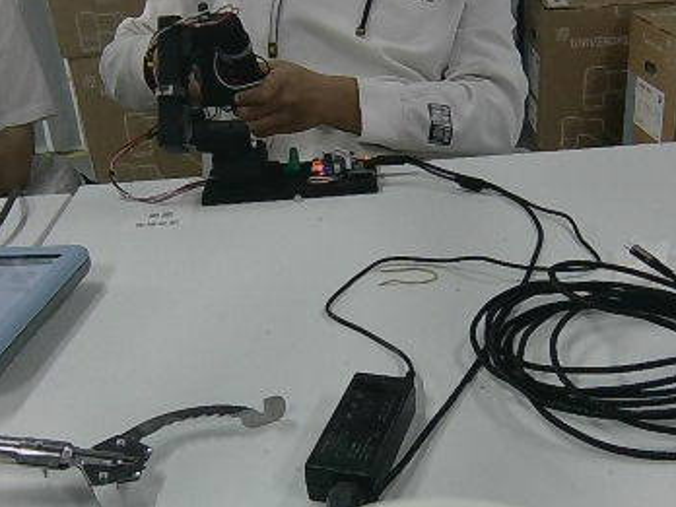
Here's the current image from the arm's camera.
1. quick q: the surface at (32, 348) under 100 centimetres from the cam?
Yes.
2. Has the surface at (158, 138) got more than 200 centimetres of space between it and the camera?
No.
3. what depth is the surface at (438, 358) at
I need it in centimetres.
69.7 centimetres.
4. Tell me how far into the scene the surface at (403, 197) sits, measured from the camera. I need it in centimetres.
97.4 centimetres.
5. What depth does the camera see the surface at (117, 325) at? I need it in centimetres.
78.9 centimetres.
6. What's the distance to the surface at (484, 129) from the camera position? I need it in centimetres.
126.9 centimetres.
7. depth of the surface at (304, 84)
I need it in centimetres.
116.8 centimetres.
